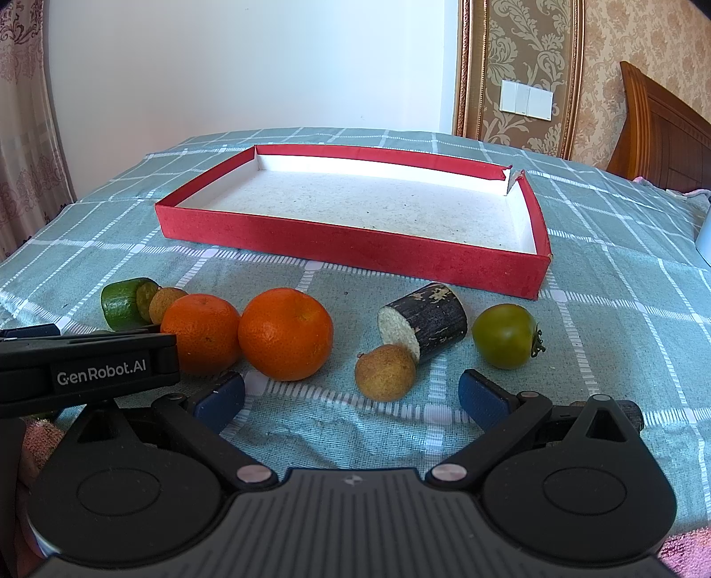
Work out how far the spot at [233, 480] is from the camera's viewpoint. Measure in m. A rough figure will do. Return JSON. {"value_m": 0.05}
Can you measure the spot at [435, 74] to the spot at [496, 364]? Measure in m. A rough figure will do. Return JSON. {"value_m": 0.85}
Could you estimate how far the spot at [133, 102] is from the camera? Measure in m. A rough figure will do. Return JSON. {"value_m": 0.66}
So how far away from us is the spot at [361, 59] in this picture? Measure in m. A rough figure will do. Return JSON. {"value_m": 0.69}
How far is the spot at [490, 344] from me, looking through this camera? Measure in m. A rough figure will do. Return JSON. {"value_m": 0.15}
